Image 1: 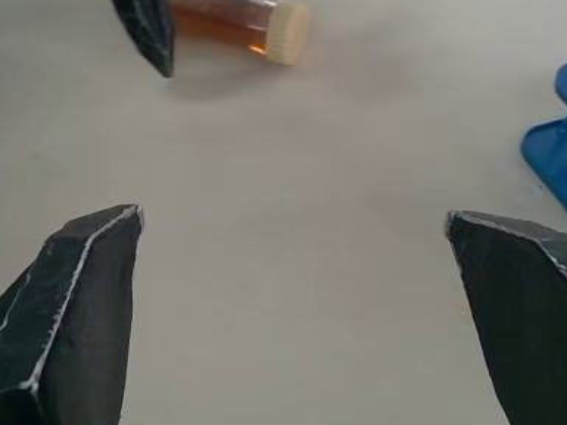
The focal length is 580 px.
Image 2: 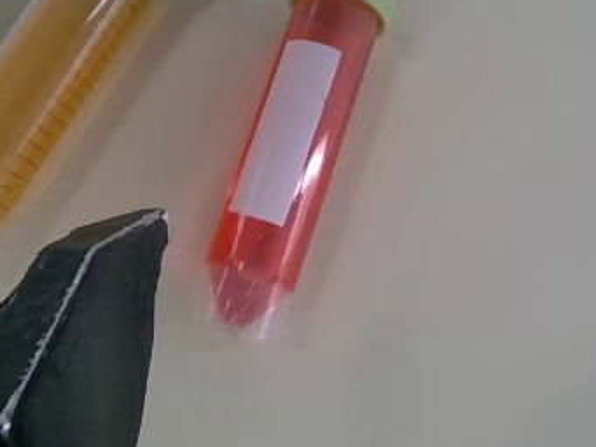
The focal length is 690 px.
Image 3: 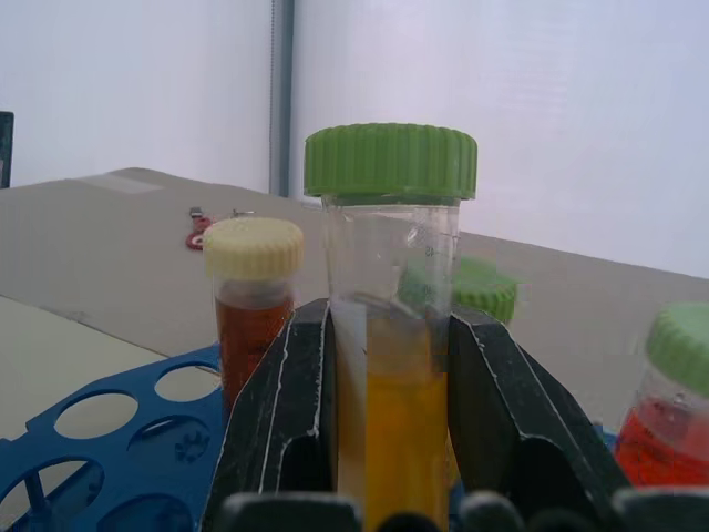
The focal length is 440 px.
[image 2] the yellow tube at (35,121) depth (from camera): 8 inches
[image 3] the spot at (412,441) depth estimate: 3 inches
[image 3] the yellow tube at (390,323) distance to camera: 3 inches
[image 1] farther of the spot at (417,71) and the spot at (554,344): the spot at (417,71)
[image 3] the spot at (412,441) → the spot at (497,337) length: 1 inch
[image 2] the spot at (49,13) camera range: 8 inches
